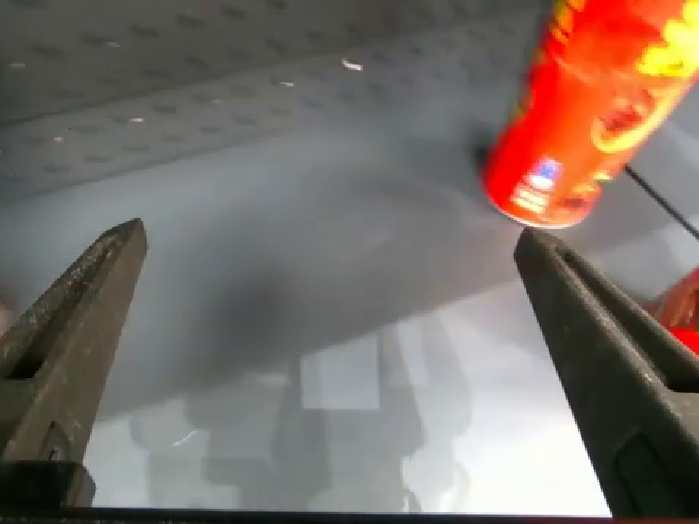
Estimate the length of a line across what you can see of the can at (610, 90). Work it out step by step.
Actual size ≈ 7.0 cm
Endpoints: (545, 37), (655, 127)
Size in pixels = √((655 - 545)² + (127 - 37)²) = 142 px
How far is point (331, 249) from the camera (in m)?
0.300
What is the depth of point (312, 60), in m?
0.309
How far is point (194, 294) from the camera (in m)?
0.282
